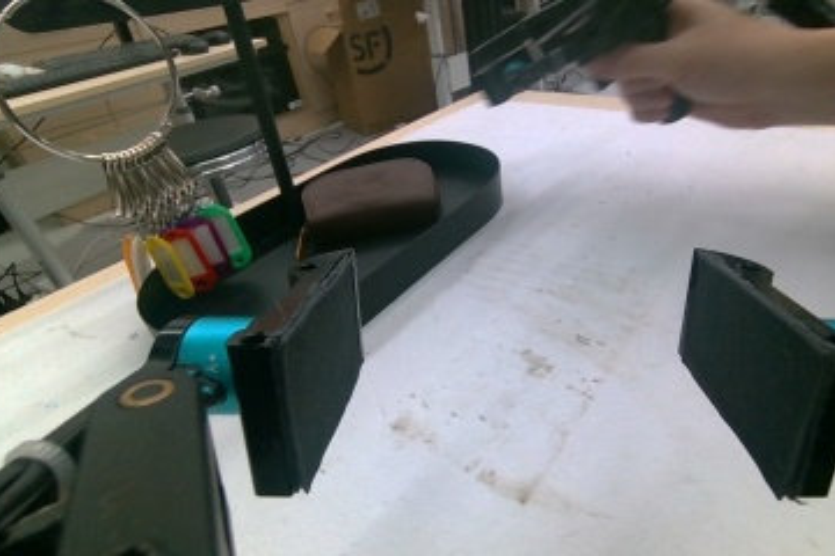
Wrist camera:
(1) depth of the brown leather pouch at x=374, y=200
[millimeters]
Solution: ~389 mm
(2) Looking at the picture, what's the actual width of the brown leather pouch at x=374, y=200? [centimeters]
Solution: ~10.1 cm
